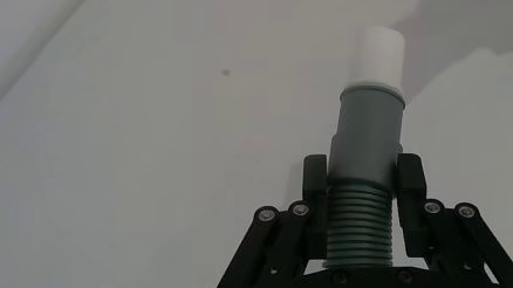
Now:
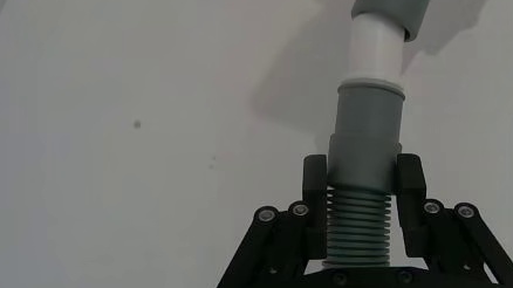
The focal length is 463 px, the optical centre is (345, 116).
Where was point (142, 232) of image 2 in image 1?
[220, 167]
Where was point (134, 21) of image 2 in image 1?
out of view
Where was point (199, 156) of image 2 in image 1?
[285, 114]
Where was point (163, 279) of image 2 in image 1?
[231, 211]
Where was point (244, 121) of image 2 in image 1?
[332, 93]
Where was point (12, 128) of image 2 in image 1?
[121, 57]
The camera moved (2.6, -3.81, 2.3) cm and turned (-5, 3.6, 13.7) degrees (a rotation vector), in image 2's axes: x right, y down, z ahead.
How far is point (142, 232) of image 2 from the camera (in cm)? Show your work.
In image 1: (220, 167)
Lens distortion: small
With the camera's turn undone = (220, 167) rotated by (5, -3.6, -13.7) degrees = (201, 159)
Disparity in y = 159 − 232 = -73 px
Pixels from centre = 159 − 116 = 43 px
Depth = (focal length × move down − pixels from centre × move ahead) / disparity = (463 × (-3.81) − 43 × 2.3) / (-73) = (-1764.03 − 98.9) / (-73) = -1862.93 / (-73) = 25.5 cm
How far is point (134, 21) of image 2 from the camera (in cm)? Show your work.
In image 1: out of view, so can't triangulate
Depth by eye ≈ 32.9 cm
